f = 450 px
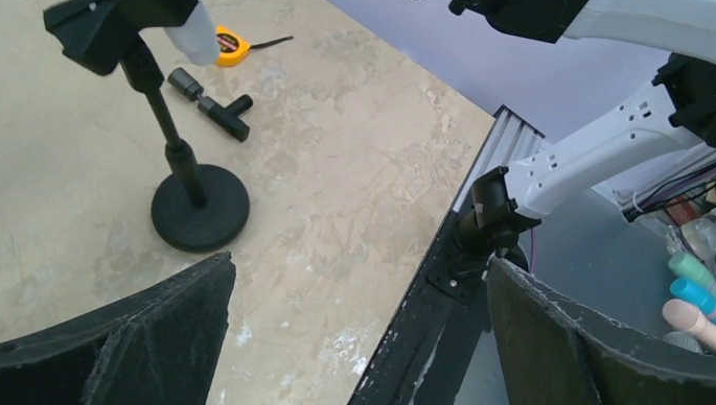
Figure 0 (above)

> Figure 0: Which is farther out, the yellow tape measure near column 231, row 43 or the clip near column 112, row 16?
the yellow tape measure
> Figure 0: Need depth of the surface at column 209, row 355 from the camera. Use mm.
about 129 millimeters
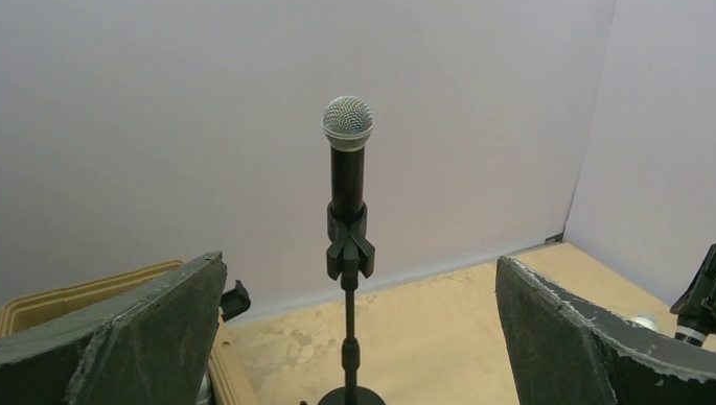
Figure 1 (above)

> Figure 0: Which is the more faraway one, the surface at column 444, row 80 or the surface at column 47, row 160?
the surface at column 444, row 80
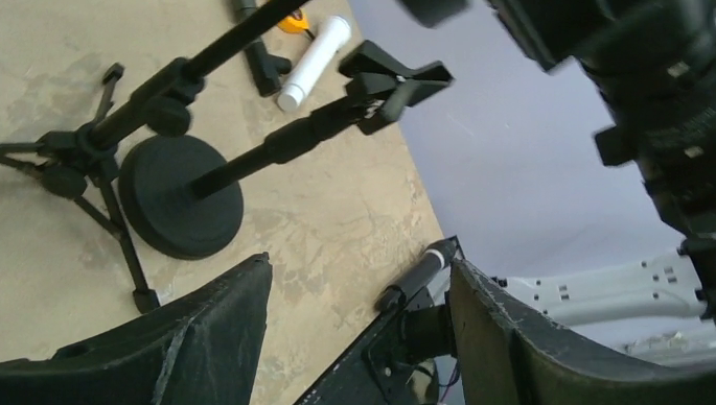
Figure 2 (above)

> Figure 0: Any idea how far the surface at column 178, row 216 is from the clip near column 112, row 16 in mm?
about 299 millimeters
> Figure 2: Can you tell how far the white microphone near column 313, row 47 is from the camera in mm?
about 605 millimeters
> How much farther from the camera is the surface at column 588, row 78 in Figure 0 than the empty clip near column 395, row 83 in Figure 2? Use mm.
434 millimeters
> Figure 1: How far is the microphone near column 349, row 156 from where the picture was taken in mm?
about 455 millimeters
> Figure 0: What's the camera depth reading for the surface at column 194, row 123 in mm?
about 618 millimeters
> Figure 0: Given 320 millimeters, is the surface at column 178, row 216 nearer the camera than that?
no
